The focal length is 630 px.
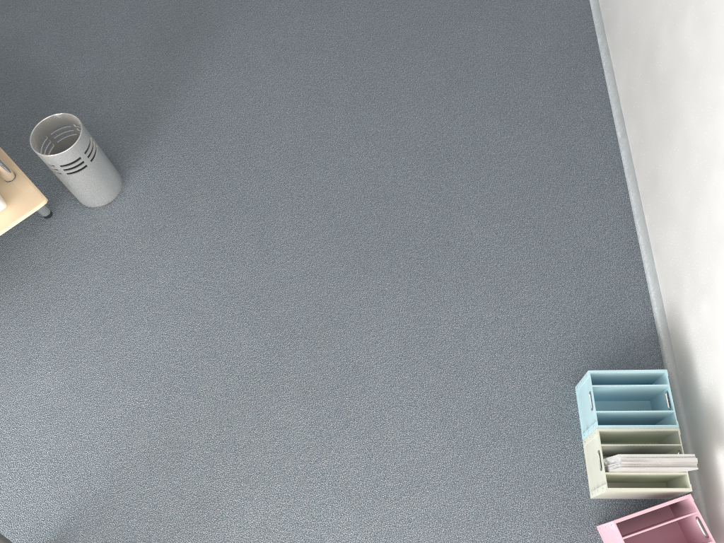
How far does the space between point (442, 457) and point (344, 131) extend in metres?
1.46

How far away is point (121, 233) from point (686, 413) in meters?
2.26

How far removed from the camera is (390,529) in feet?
6.70

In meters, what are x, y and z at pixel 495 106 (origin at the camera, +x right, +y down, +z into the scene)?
(0.59, -0.73, 2.77)

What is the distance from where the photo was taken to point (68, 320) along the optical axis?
8.14 ft

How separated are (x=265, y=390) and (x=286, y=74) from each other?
1.52 meters

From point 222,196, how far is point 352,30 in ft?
3.53

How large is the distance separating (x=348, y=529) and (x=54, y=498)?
3.39ft

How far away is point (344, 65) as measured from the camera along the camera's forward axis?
2.95 metres

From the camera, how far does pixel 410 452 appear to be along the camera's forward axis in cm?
214

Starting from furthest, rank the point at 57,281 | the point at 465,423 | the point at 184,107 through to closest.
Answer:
the point at 184,107 > the point at 57,281 > the point at 465,423

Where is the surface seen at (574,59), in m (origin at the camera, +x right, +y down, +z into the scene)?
(0.97, -0.96, 2.85)

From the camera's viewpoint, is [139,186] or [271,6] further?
[271,6]

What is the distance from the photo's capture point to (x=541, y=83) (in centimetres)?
280

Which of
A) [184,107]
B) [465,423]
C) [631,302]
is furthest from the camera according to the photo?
[184,107]

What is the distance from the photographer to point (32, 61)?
3147mm

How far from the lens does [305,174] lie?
2.69 m

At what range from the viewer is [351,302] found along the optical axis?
2.41 meters

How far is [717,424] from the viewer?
188cm

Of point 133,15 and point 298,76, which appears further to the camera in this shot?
point 133,15

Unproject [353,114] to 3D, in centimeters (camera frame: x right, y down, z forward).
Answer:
(-4, -70, 282)

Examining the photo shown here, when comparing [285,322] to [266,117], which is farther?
[266,117]

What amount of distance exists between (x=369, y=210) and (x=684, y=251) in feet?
3.85
